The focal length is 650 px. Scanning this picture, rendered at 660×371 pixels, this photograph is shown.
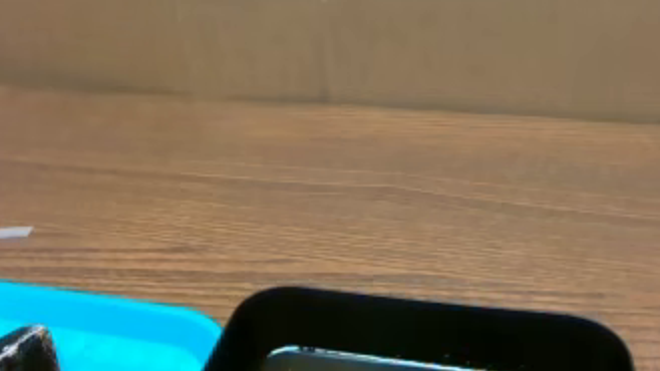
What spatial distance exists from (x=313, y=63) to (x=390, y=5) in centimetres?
10.0

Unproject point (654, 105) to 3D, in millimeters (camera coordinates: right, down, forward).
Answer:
(303, -75, 584)

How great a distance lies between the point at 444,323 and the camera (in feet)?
1.085

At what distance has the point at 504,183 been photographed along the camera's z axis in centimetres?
51.0

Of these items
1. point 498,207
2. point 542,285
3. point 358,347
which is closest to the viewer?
point 358,347

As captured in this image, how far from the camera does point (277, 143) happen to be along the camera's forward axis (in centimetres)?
59.0

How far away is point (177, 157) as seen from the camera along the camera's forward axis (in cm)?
57.6

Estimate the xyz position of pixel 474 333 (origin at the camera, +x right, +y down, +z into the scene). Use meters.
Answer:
(0.073, 0.073, 0.329)

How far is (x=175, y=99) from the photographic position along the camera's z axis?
27.25 inches

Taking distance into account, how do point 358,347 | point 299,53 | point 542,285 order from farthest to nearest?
point 299,53
point 542,285
point 358,347

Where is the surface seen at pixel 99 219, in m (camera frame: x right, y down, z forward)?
(-0.169, 0.024, 0.494)

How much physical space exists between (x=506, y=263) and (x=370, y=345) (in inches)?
4.86

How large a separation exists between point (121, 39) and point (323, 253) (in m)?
0.381

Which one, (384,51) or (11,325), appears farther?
(384,51)

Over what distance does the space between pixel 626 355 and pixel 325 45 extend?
0.425 m

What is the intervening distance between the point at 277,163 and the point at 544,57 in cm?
26.3

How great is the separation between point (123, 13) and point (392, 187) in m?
0.353

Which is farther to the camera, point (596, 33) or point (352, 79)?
point (352, 79)

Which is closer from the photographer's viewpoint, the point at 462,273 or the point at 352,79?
the point at 462,273

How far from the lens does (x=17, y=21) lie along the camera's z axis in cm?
71.2

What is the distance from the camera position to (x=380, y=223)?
1.547 ft

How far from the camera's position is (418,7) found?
587mm

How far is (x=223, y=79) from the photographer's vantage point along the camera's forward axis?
26.77 inches
